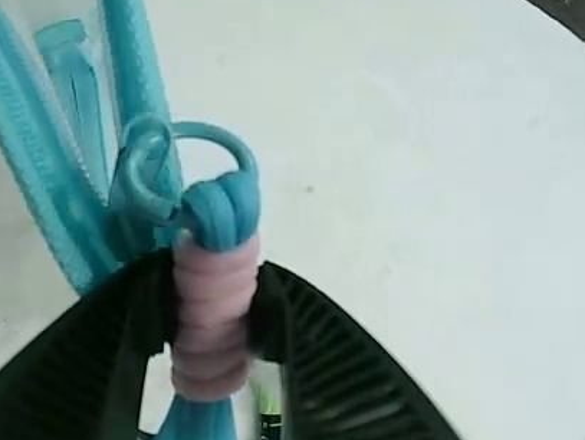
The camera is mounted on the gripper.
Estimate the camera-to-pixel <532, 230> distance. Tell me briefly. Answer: It's 0.374 m away.
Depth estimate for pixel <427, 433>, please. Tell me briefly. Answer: Somewhere near 0.090 m.
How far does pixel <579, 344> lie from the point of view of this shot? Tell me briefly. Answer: Close to 0.373 m.
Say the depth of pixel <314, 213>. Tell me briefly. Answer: Looks like 0.335 m.
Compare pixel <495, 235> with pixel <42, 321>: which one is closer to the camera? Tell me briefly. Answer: Pixel <42, 321>.
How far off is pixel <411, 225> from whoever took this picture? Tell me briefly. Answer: I'd say 0.352 m.
